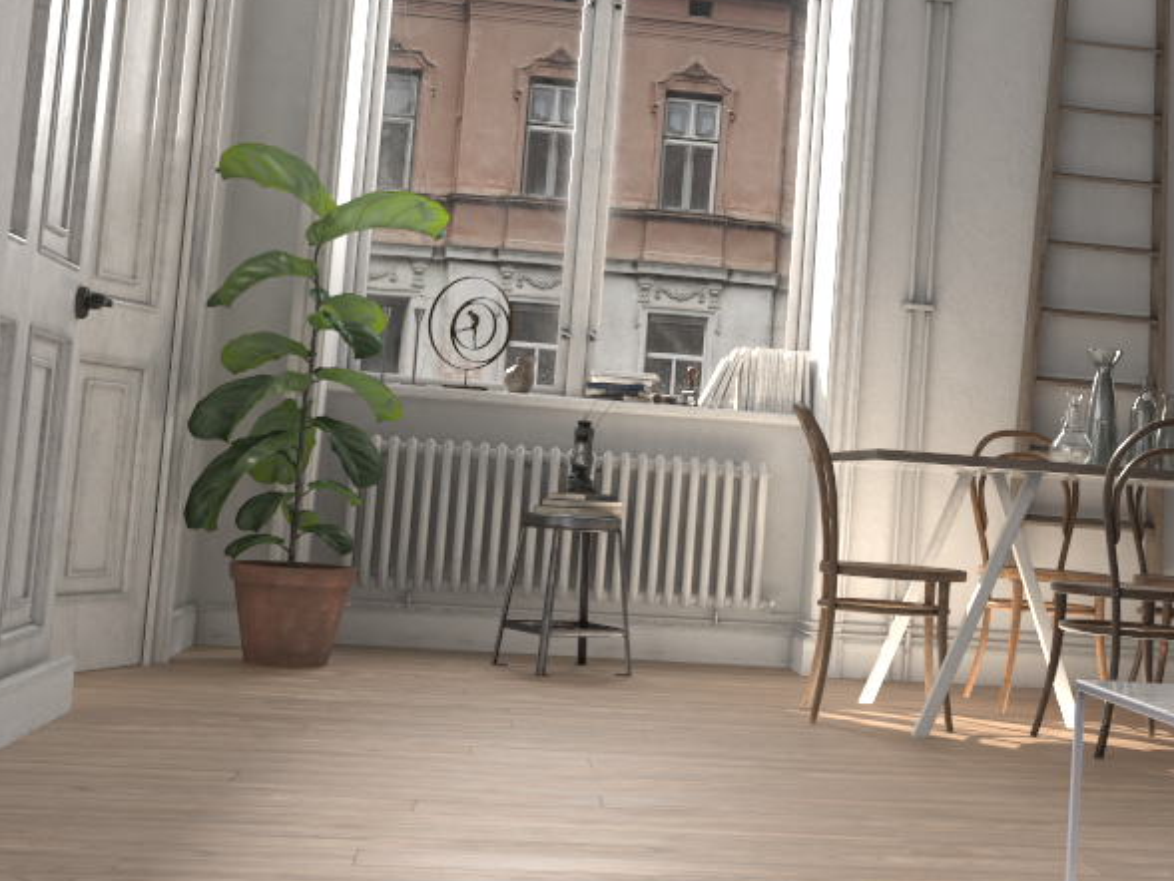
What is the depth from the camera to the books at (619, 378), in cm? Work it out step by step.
Opposite edges: (588, 376), (659, 379)
True span parallel to the image plane ≈ 27.0 cm
Span in pixels = sqrt((659 - 588)^2 + (379 - 376)^2) = 71 px
Focal length ≈ 1770 px
Distance from the camera = focal length * true span / span in pixels = 1770 * 27.0 / 71 = 673.1 cm
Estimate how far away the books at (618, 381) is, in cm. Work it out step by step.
Opposite edges: (587, 381), (658, 381)
True span parallel to the image plane ≈ 26.7 cm
Span in pixels = 658 - 587 = 71 px
Distance from the camera = focal length * true span / span in pixels = 1770 * 26.7 / 71 = 665.6 cm
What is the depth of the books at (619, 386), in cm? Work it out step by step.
Opposite edges: (585, 386), (652, 386)
True span parallel to the image plane ≈ 25.6 cm
Span in pixels = 652 - 585 = 67 px
Distance from the camera = focal length * true span / span in pixels = 1770 * 25.6 / 67 = 676.3 cm
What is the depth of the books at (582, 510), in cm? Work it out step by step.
Opposite edges: (533, 507), (624, 510)
True span parallel to the image plane ≈ 31.1 cm
Span in pixels = sqrt((624 - 533)^2 + (510 - 507)^2) = 91 px
Distance from the camera = focal length * true span / span in pixels = 1770 * 31.1 / 91 = 604.9 cm
